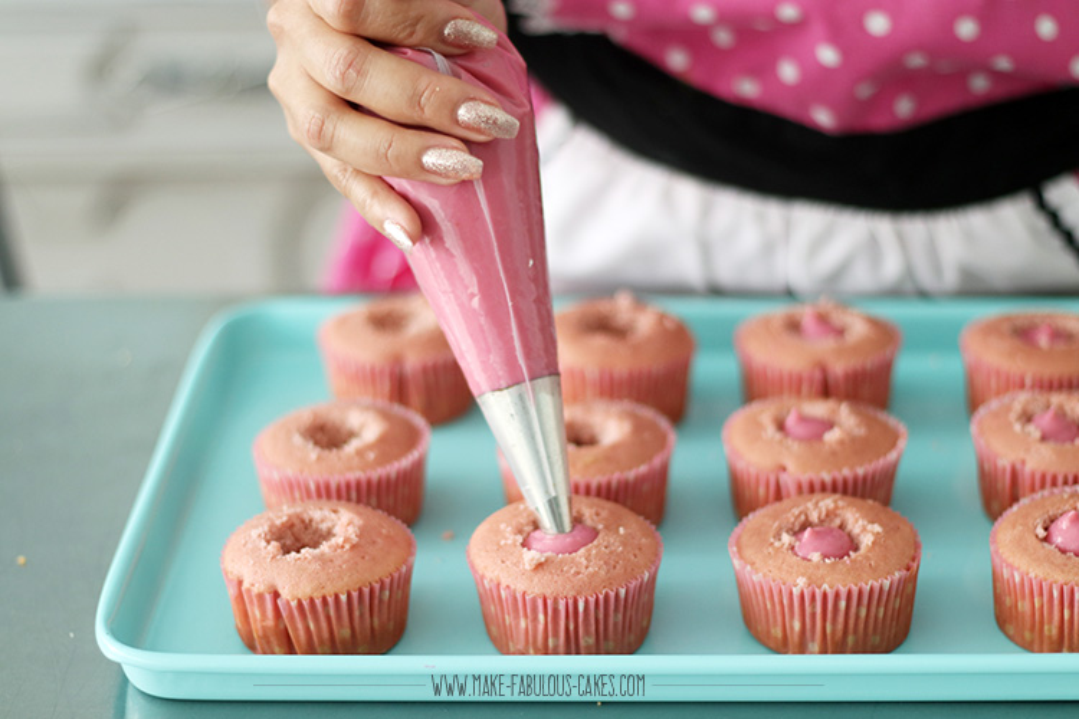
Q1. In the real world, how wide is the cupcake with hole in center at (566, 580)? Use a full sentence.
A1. The real width of the cupcake with hole in center at (566, 580) is roughly 0.065 m.

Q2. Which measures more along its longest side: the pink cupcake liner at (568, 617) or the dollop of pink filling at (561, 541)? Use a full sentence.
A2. Looking at the pink cupcake liner at (568, 617) and the dollop of pink filling at (561, 541), the one that is larger in reality is the pink cupcake liner.

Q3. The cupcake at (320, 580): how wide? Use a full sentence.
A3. The estimated width of the cupcake at (320, 580) is 0.068 m.

